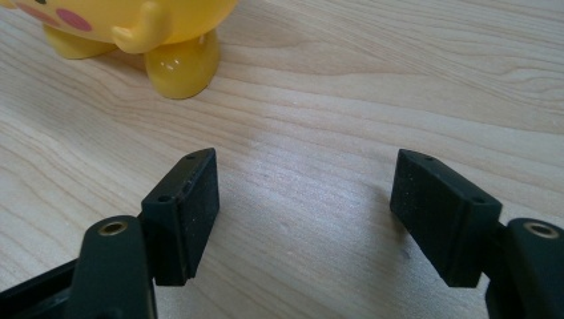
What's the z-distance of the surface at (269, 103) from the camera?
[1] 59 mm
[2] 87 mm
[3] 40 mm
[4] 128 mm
[4] 128 mm
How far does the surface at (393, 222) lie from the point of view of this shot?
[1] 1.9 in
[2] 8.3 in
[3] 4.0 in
[3] 4.0 in
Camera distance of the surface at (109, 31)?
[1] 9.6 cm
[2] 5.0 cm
[1] 9.6 cm
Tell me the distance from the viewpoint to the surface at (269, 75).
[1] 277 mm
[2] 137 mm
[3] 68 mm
[2] 137 mm
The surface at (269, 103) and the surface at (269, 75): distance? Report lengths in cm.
1.7 cm
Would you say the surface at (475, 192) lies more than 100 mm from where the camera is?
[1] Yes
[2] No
[2] No
